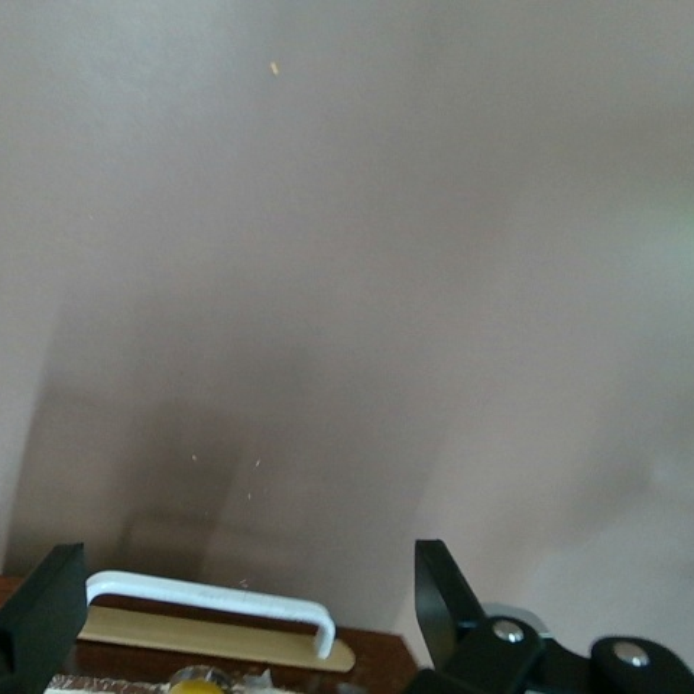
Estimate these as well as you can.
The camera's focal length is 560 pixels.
- State the distance between the gripper fingertips and the handle at x=213, y=602. Use m. Just the number.
= 0.207
